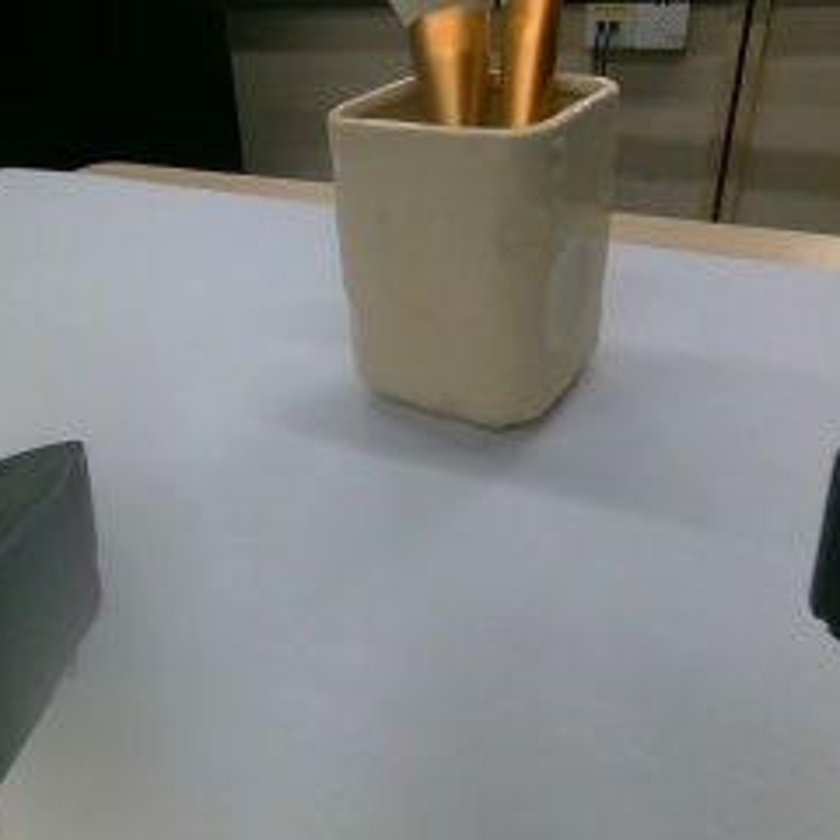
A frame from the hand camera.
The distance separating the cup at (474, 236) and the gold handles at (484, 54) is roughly three inches.
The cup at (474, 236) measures four inches across.
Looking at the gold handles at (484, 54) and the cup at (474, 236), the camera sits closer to the cup.
